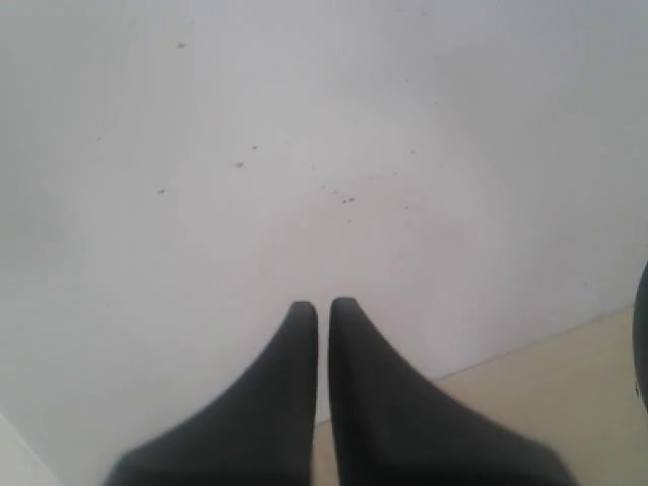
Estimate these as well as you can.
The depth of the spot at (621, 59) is 61.8cm.
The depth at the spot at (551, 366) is 70.3cm.
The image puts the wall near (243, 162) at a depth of 58.2cm.
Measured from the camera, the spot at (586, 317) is 75.6cm away.
